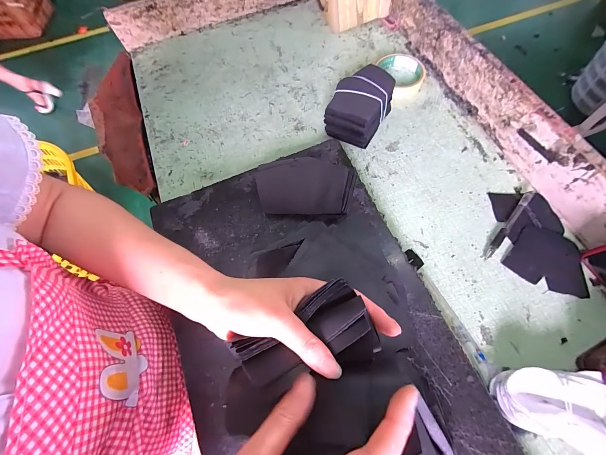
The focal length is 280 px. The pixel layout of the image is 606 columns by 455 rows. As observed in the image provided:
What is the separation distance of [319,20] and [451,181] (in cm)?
45.6

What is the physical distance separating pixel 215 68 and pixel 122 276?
469 mm

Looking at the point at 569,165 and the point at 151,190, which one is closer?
the point at 569,165

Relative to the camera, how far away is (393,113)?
490 millimetres

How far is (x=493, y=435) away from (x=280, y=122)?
498mm

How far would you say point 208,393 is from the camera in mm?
306

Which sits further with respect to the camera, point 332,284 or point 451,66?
point 451,66

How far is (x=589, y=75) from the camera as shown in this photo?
4.800 ft

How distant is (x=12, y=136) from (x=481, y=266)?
509 millimetres

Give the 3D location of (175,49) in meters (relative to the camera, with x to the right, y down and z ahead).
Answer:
(-0.269, -0.376, 0.588)

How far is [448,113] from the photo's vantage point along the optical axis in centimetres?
47.9

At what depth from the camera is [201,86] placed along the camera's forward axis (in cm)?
53.8

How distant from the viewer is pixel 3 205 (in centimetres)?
22.6

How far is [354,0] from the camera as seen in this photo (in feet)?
1.714

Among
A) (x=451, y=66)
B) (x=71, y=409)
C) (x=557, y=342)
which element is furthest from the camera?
(x=451, y=66)

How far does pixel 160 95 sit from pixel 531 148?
62.9 cm

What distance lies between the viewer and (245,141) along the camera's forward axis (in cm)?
47.5

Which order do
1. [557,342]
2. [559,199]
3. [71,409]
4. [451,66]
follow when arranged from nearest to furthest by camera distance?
[71,409] → [557,342] → [559,199] → [451,66]

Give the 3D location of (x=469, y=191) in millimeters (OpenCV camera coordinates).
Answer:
(249, -53, 416)

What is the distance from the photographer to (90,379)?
0.208m

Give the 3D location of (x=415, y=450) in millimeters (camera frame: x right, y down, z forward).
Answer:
(66, 129, 162)

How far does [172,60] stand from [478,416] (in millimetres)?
753

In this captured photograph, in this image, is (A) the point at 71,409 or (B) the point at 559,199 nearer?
(A) the point at 71,409
